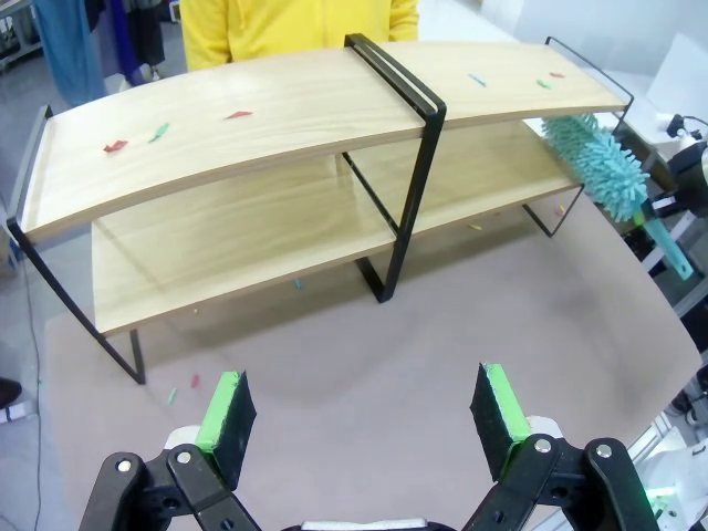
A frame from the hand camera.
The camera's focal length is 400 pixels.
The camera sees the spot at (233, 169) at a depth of 32.4cm.
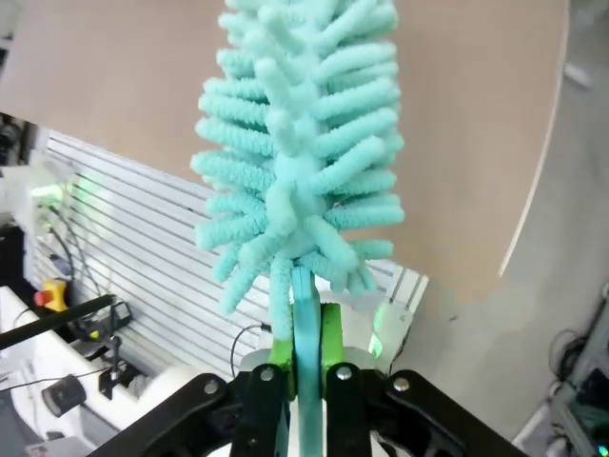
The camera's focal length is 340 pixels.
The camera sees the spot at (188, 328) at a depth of 68.8cm.
